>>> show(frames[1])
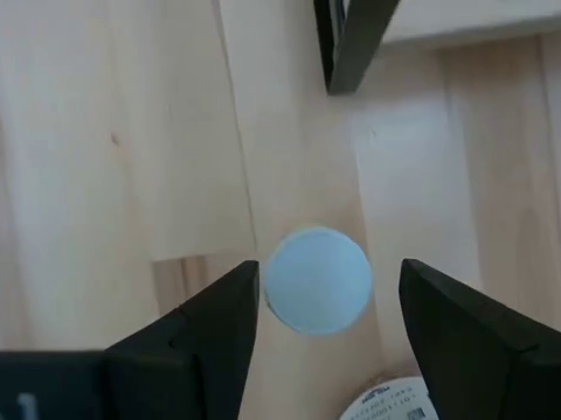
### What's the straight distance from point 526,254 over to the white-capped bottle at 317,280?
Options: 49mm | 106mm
106mm

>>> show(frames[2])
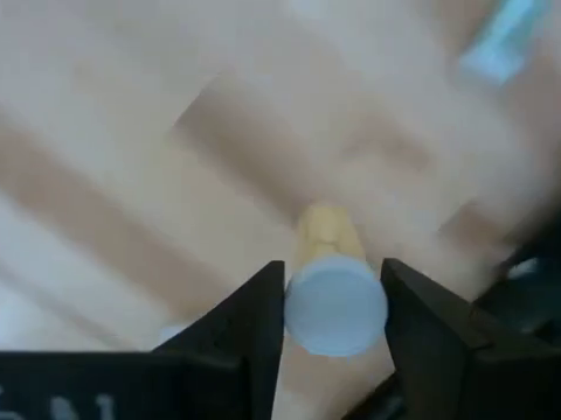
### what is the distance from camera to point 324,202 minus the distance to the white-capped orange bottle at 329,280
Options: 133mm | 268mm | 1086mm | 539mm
133mm

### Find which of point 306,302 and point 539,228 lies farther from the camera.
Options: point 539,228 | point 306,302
point 539,228

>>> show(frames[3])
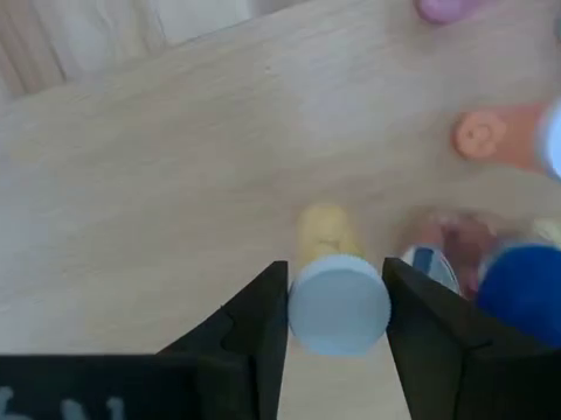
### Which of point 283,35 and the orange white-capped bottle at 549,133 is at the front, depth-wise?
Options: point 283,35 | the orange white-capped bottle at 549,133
the orange white-capped bottle at 549,133

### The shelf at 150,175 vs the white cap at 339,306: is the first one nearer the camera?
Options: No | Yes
No

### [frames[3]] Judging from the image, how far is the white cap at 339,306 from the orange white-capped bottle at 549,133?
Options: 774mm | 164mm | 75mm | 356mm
75mm

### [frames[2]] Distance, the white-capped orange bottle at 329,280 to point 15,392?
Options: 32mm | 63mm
63mm

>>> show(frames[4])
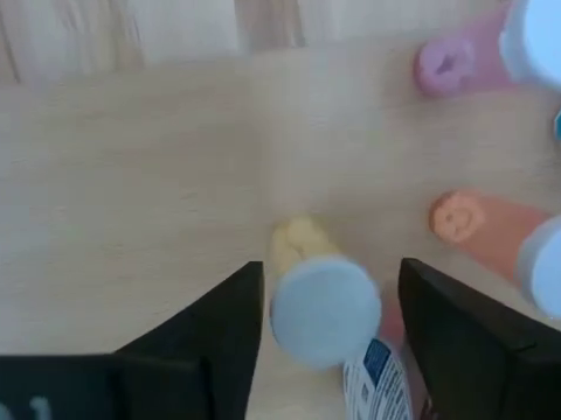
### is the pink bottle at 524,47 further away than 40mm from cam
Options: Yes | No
Yes

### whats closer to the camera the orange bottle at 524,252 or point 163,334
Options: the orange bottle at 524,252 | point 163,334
point 163,334

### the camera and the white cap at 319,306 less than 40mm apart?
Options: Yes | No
No

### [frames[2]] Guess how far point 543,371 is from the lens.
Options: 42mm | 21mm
42mm

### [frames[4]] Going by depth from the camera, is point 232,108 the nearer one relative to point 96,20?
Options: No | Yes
Yes

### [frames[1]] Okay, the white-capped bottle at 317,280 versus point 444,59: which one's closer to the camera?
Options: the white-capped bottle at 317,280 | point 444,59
the white-capped bottle at 317,280

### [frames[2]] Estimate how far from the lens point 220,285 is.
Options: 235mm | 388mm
235mm

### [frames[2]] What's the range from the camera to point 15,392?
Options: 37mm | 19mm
37mm

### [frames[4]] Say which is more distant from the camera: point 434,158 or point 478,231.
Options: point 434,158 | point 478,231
point 434,158

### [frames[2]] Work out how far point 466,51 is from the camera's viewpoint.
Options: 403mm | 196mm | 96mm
196mm

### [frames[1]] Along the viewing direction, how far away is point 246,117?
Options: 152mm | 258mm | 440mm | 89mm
152mm

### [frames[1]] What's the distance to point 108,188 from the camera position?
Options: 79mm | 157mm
157mm

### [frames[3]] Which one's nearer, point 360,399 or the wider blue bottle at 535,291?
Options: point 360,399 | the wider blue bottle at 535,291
the wider blue bottle at 535,291

